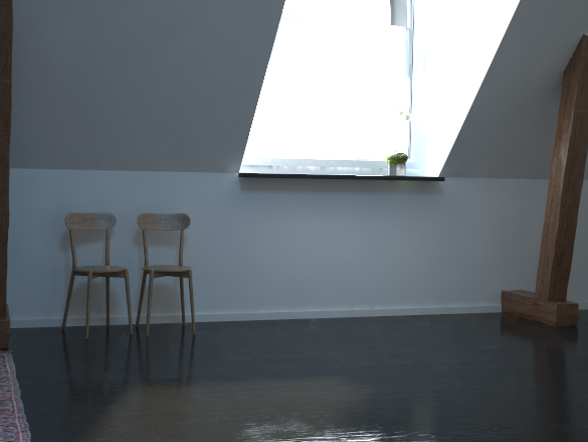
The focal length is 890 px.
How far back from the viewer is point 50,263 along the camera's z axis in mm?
5327

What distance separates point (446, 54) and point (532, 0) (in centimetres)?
87

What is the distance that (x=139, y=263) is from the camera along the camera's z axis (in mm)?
5512

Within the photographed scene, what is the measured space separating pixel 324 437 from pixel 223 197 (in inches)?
104

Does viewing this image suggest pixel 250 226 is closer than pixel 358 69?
Yes

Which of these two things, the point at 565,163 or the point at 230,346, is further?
the point at 565,163

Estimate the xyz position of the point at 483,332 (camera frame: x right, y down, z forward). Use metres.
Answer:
(1.17, 0.69, 5.57)

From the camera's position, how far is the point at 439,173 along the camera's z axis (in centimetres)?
618

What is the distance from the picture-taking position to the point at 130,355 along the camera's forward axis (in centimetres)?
458

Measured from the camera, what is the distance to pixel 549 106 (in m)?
5.99

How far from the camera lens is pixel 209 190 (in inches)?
222

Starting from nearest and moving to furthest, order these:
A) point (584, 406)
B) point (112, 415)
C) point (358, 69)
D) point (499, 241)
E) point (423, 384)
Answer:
point (112, 415) → point (584, 406) → point (423, 384) → point (499, 241) → point (358, 69)

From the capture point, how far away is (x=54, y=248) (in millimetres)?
5328

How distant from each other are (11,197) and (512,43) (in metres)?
3.18

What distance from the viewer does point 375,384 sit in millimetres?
4136

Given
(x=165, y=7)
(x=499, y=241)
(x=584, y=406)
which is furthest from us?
(x=499, y=241)

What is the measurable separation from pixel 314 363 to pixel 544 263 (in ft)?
7.17

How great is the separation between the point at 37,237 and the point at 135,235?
59 cm

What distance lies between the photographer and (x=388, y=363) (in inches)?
180

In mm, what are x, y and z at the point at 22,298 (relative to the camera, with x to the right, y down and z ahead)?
(-1623, 463, 5280)

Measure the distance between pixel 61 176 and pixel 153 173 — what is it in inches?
22.0

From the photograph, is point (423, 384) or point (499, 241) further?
point (499, 241)

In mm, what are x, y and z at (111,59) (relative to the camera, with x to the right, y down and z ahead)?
(-1009, -887, 4861)
